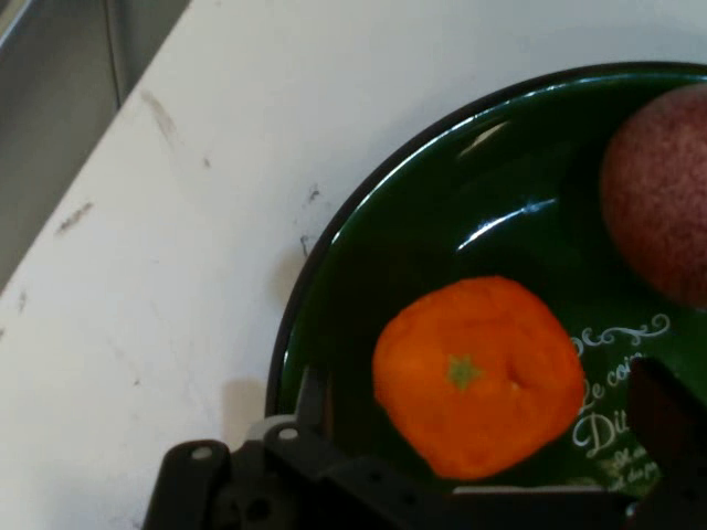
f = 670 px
- please estimate depth for pixel <133, 403>
In centimeters, please. A rough figure will do.
- 26 cm
- From this vantage point, how far off is pixel <388, 262> in centimeters? A rough figure will do.
- 23 cm
- Say how far pixel <477, 251> is from pixel <133, 403>. In centimeters, please. A rough figure will do.
- 14 cm
- Checking: how far is pixel <398, 284> from my camera right now in centimeters? A rough figure will do.
- 23 cm
- distance from camera to pixel <458, 254> in centimeters? A rough figure will do.
- 23 cm
- What is the direct line distance between pixel <458, 254> and pixel <161, 250> in centimeters? A rough figure will do.
- 12 cm
- What's the camera's distance to pixel <161, 250> in centimeters? A rough figure will do.
- 26 cm
